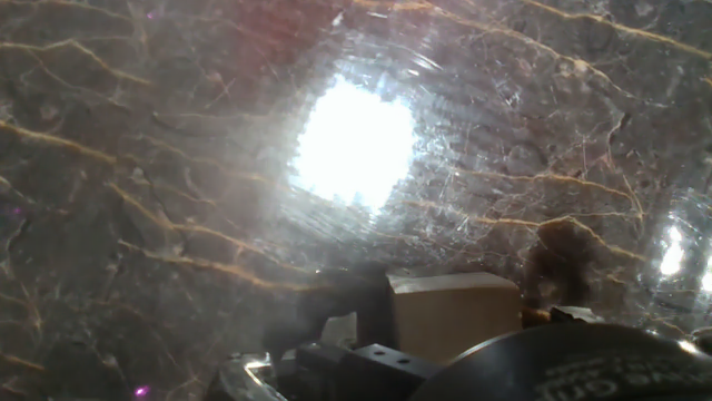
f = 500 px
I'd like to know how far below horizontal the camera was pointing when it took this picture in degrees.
88
